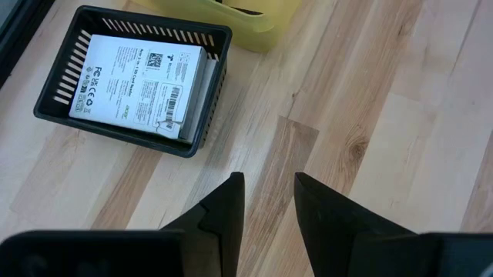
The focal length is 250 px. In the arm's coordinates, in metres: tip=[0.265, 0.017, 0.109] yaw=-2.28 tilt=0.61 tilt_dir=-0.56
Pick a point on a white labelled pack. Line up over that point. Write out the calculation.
White labelled pack: at (139, 81)
Where the gripper would land: (274, 195)
Gap right in the picture ~ -0.118 m
Gap up in the picture ~ 0.100 m
Picture right, in the arm's axes = (cos(yaw), sin(yaw)) = (cos(-2.28), sin(-2.28)) = (-0.651, -0.759)
Picture up, in the arm's axes = (-sin(yaw), cos(yaw)) = (0.759, -0.651)
Move = gap right * picture right + gap up * picture up = -0.118 * (-0.651, -0.759) + 0.100 * (0.759, -0.651) = (0.153, 0.024) m
Target = tip + move = (0.265, 0.017) + (0.153, 0.024) = (0.418, 0.041) m
Distance to move = sqrt(0.153**2 + 0.024**2) = 0.155 m
Already lined up (within 0.02 m)? 0.155 >= 0.02, so no
